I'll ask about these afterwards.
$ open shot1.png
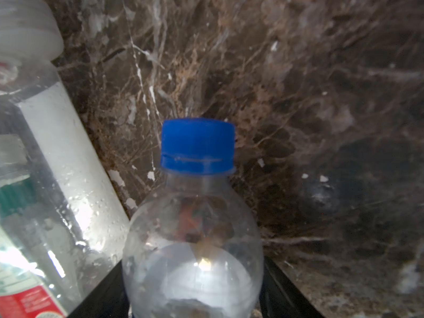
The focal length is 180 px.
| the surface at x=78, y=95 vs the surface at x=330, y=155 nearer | the surface at x=330, y=155 |
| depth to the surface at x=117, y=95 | 105 millimeters |
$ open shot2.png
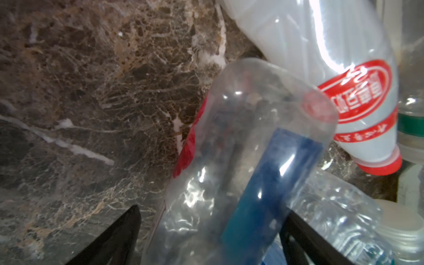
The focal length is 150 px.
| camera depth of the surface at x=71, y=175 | 115 millimeters |
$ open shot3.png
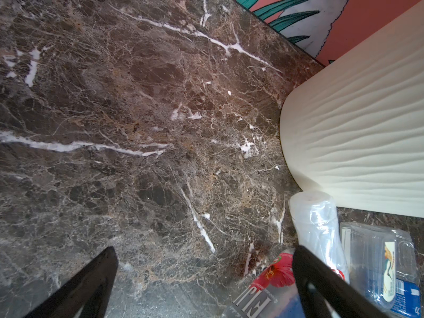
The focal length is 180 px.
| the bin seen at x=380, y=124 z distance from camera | 187 millimeters |
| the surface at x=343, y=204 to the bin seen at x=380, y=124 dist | 141 millimeters |
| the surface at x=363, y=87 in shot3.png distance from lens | 201 millimeters |
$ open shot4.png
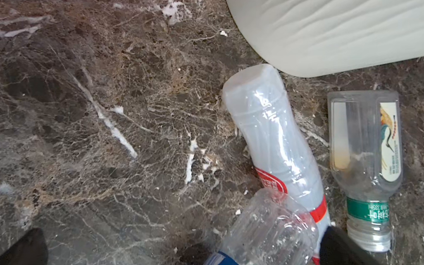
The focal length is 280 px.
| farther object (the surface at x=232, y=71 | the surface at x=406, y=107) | the surface at x=406, y=107 |
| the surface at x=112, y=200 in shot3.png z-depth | 183 millimeters |
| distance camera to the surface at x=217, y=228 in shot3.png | 233 millimeters |
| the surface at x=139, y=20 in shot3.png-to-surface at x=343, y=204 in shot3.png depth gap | 55 millimeters |
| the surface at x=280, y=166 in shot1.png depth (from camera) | 95 millimeters |
